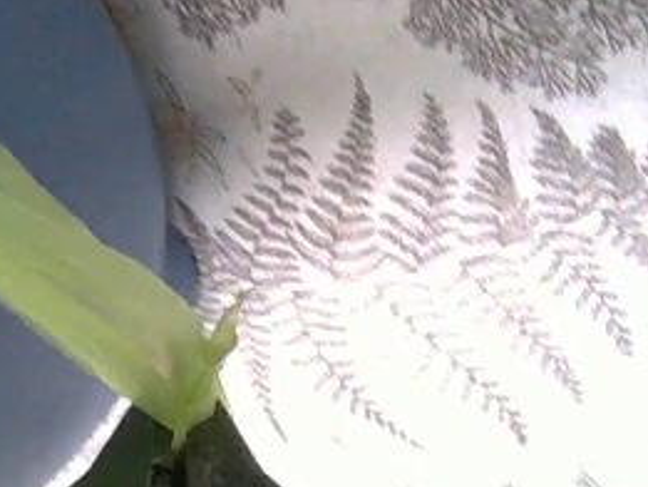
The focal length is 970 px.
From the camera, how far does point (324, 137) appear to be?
0.25m

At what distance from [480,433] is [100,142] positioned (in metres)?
0.12

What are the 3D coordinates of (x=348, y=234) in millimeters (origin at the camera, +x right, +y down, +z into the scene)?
(6, -2, 258)

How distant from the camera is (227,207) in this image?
0.27 meters

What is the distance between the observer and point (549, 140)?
229 mm

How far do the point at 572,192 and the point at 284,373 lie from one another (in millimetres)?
98

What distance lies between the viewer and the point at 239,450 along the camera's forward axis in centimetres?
11.3

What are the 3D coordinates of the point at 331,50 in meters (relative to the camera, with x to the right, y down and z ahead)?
(0.001, -0.047, 0.244)

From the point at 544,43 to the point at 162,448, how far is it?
0.15 m

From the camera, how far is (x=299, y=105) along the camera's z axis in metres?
0.25

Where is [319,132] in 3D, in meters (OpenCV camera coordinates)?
(-0.002, -0.028, 0.252)

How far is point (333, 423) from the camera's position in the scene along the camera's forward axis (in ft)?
0.92

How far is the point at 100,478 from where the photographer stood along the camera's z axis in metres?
0.10

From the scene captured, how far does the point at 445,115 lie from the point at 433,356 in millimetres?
64

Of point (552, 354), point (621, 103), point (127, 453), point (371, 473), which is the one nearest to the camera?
point (127, 453)

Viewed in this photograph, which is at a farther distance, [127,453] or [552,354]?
[552,354]

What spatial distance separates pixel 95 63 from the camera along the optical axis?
234 millimetres

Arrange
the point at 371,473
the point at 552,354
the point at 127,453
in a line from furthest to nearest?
the point at 371,473
the point at 552,354
the point at 127,453

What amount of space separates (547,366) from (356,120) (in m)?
0.08

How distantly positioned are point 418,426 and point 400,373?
1.6cm

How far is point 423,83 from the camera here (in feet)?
0.78

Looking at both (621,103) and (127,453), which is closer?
(127,453)
